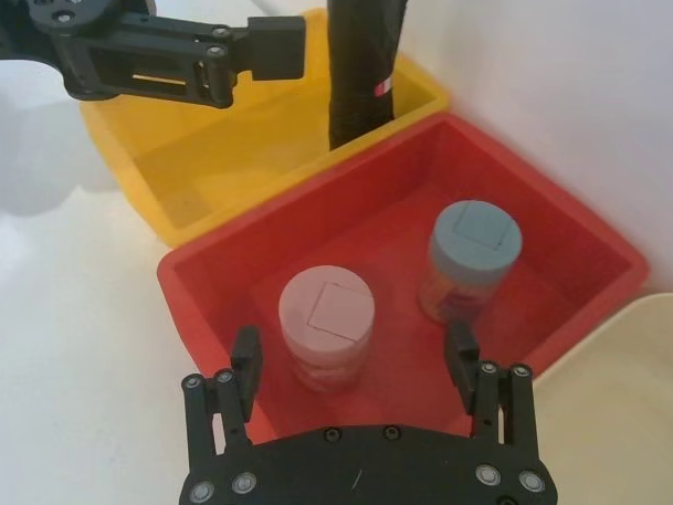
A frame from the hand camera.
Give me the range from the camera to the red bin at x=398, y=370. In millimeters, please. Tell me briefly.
The z-distance from the camera to the red bin at x=398, y=370 is 283 millimeters.
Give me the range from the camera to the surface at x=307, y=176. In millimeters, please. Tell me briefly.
The z-distance from the camera to the surface at x=307, y=176 is 286 millimeters.
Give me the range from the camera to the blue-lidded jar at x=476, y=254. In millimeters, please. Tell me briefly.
The z-distance from the camera to the blue-lidded jar at x=476, y=254 is 236 millimeters.
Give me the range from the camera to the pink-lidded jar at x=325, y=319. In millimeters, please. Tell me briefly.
The z-distance from the camera to the pink-lidded jar at x=325, y=319 is 216 millimeters.
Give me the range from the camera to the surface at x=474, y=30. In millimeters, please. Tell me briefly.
The z-distance from the camera to the surface at x=474, y=30 is 295 millimeters.
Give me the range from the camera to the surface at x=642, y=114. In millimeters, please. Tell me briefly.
The z-distance from the camera to the surface at x=642, y=114 is 231 millimeters.
